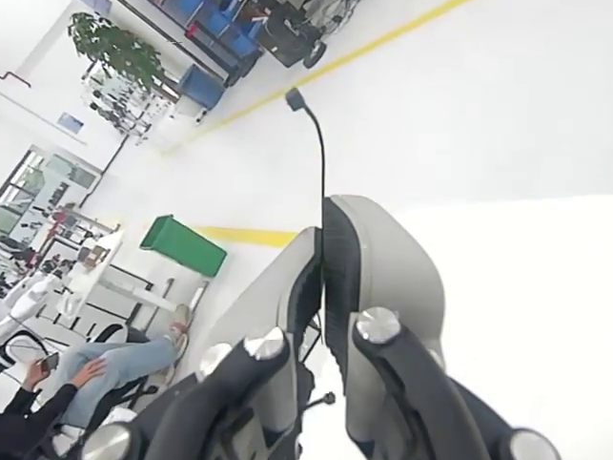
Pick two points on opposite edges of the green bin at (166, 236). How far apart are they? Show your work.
Real size: about 49.3 cm
Edges: (148, 229), (222, 261)
Size in the image = sqrt((222 - 148)^2 + (261 - 229)^2) = 81 px
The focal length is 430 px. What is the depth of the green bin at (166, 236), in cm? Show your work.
Depth = focal length * real size / size in the image = 430 * 49.3 / 81 = 261.7 cm
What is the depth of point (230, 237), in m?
2.90
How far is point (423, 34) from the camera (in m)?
2.38
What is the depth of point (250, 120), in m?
3.95
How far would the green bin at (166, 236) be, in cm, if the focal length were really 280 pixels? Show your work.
Depth = focal length * real size / size in the image = 280 * 49.3 / 81 = 170.4 cm
